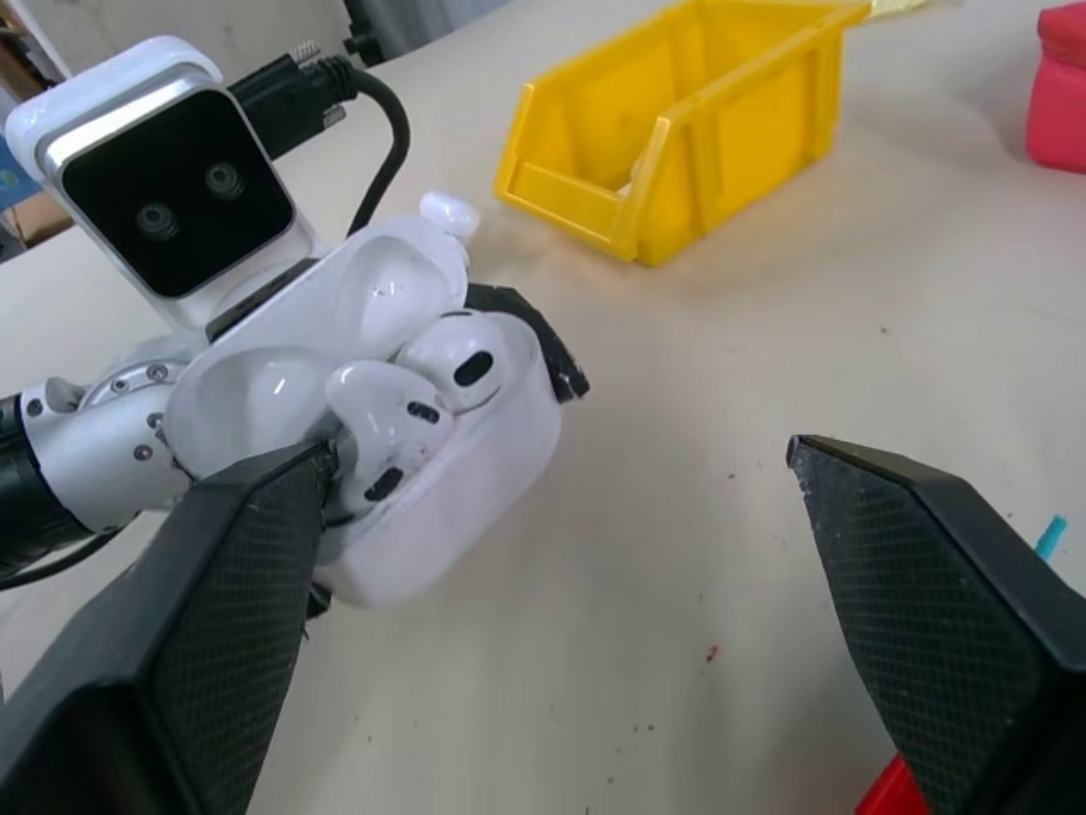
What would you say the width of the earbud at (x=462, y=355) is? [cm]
1.6
